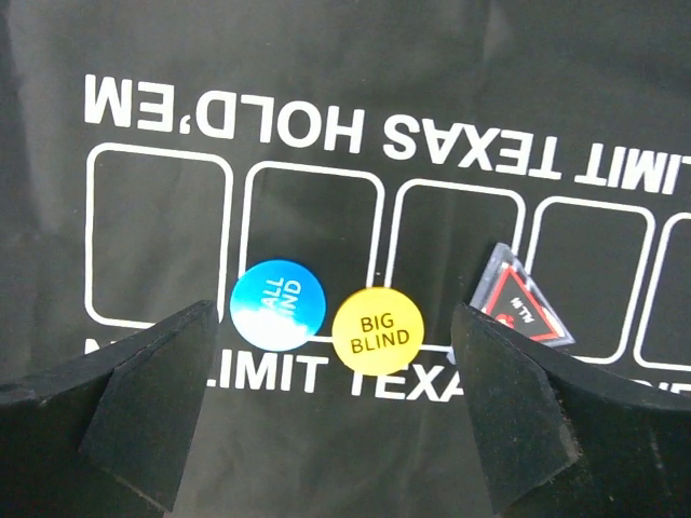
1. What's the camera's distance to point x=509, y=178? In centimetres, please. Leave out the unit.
22.8
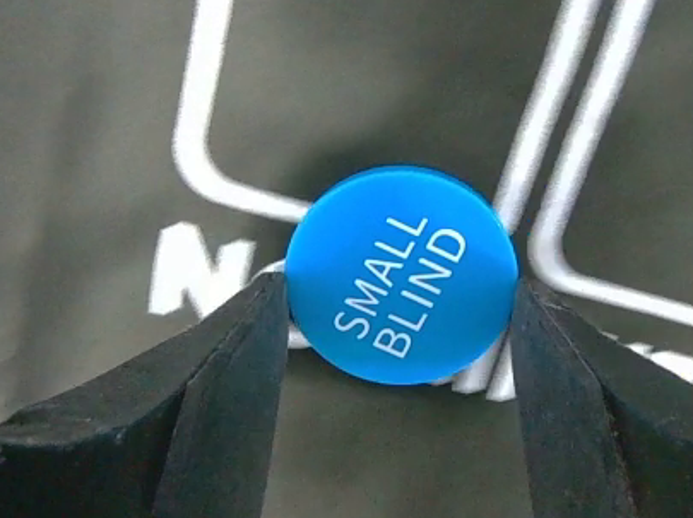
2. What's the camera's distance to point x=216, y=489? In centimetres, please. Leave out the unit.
9.8
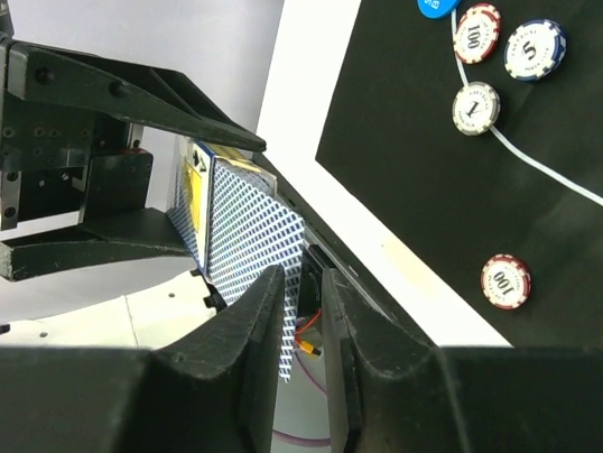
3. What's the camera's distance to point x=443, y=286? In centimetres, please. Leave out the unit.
39.7
